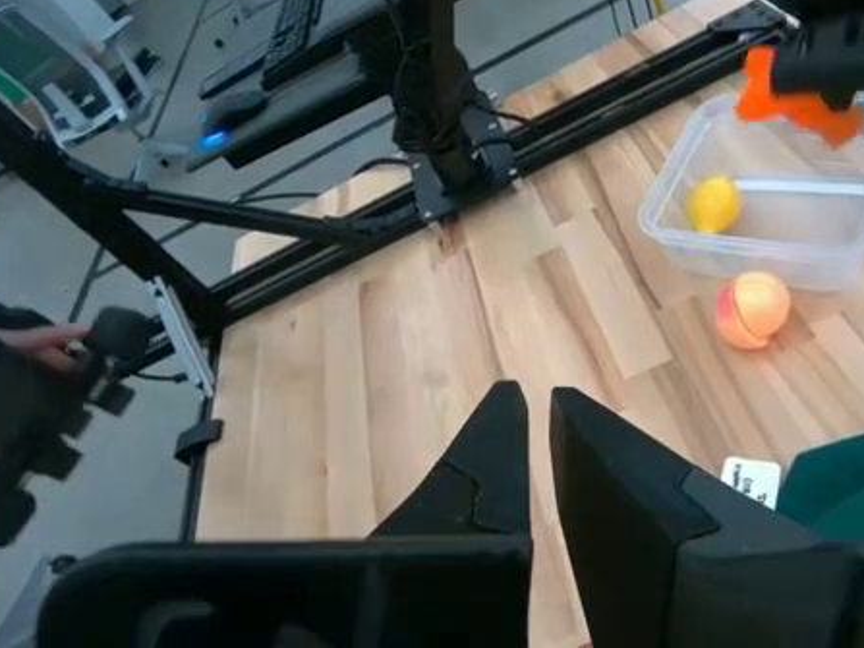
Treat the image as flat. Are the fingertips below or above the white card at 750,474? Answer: above
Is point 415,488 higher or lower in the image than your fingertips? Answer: lower
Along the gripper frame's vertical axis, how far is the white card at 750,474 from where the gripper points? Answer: 0.195 m down
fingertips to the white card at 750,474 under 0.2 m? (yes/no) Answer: no
